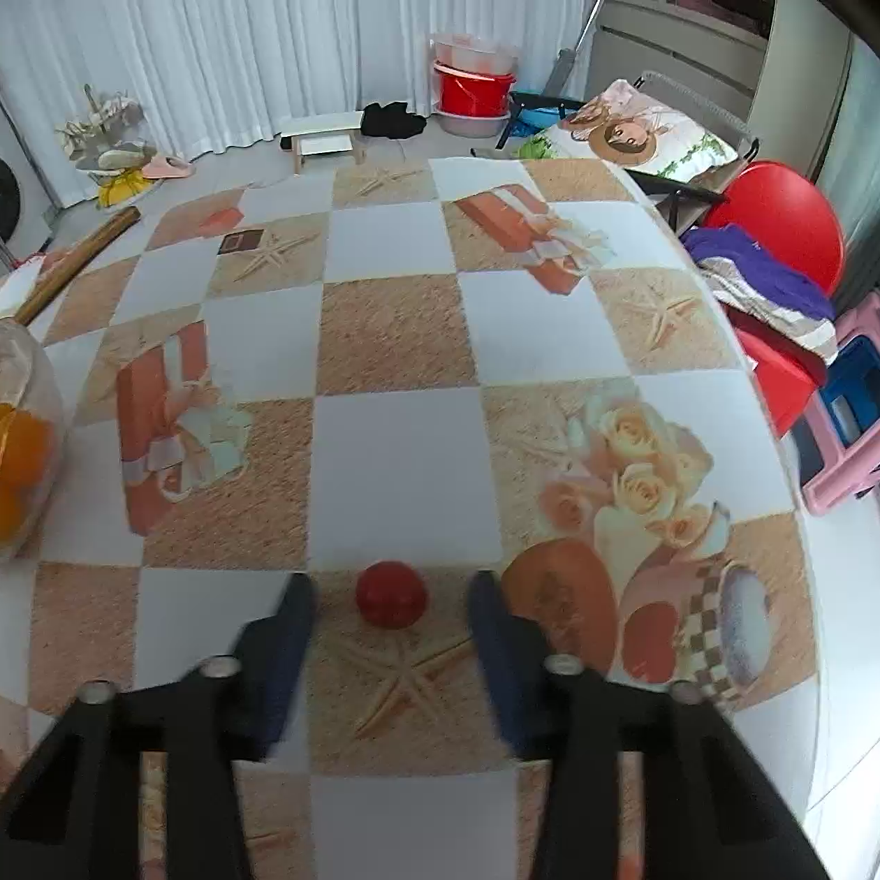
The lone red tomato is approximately 0.8 inches in width.
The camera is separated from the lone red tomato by 4.5 inches.
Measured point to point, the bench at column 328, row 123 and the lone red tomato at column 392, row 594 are 65.7 inches apart.
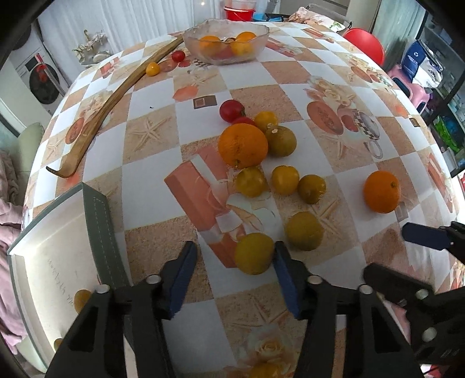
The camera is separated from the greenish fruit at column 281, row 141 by 5.2 inches.
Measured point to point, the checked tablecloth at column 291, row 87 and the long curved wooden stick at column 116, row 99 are 9.4 inches apart.
